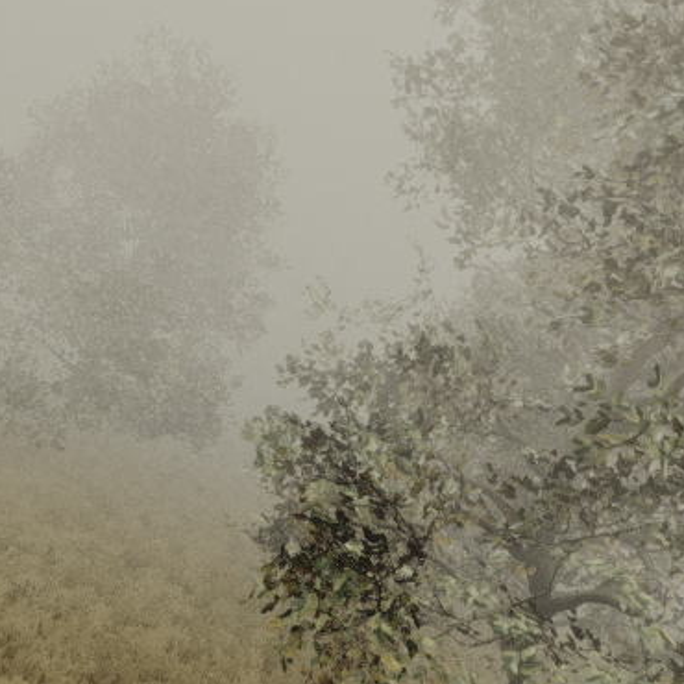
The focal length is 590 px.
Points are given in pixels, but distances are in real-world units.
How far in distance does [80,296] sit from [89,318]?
1.06 metres

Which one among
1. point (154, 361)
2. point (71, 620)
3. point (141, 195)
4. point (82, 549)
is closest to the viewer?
point (71, 620)

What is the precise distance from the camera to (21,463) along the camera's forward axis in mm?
18509

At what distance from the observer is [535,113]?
39.5 feet

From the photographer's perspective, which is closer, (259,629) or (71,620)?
(71,620)

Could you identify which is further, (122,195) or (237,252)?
(237,252)

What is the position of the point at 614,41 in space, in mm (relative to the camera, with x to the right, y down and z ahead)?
(2891, -3174, 6363)

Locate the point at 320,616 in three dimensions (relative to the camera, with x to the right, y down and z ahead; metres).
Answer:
(-0.21, 2.72, 5.75)

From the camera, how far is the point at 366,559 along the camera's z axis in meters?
5.94

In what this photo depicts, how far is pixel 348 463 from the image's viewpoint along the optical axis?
823cm

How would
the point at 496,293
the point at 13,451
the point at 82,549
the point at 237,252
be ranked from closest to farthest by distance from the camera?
the point at 82,549 < the point at 496,293 < the point at 13,451 < the point at 237,252

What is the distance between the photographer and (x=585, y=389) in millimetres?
5937

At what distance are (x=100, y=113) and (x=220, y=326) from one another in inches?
415

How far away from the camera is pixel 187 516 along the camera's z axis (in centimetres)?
1924

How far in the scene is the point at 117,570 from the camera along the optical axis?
1285cm

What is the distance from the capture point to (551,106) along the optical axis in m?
12.2

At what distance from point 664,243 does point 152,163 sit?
65.6 ft

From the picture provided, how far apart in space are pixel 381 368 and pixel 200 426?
14061 millimetres

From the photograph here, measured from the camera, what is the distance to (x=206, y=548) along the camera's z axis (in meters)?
16.9

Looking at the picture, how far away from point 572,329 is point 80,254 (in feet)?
62.9

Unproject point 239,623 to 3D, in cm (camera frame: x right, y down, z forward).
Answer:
(-210, 579, 1195)

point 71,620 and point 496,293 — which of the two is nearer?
point 71,620
